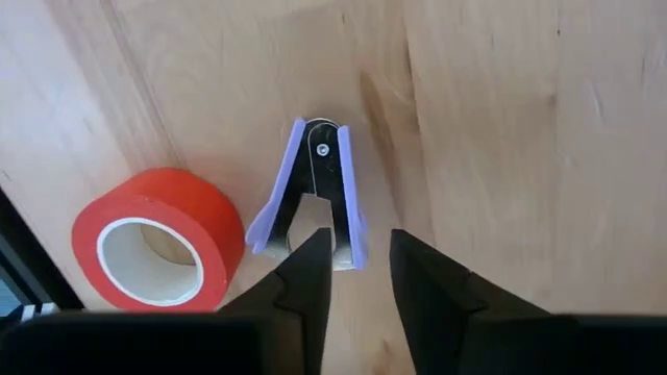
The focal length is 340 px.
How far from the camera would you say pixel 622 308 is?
0.474 feet

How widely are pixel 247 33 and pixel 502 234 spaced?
0.400 ft

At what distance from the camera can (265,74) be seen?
11.8 cm

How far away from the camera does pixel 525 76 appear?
11.0cm

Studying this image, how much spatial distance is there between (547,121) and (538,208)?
1.35 inches

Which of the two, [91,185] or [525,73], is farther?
[91,185]

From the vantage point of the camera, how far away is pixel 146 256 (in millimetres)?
151

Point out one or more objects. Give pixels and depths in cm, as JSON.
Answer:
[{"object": "purple staple remover", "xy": [313, 189], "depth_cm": 12.2}, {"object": "red tape roll", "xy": [156, 239], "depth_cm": 15.3}]

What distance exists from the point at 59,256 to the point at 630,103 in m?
0.245

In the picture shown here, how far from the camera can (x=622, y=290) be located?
0.141 meters

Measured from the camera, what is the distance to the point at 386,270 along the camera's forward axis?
148mm

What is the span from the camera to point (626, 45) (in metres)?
0.104

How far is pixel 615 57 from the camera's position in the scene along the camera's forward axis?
4.16 inches

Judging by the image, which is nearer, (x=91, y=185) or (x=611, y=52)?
(x=611, y=52)

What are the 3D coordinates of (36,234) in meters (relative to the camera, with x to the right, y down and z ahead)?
(-0.140, 0.023, 0.159)

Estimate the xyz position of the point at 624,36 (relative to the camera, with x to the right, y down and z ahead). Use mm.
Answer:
(90, -46, 103)

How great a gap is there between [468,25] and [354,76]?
0.127 ft
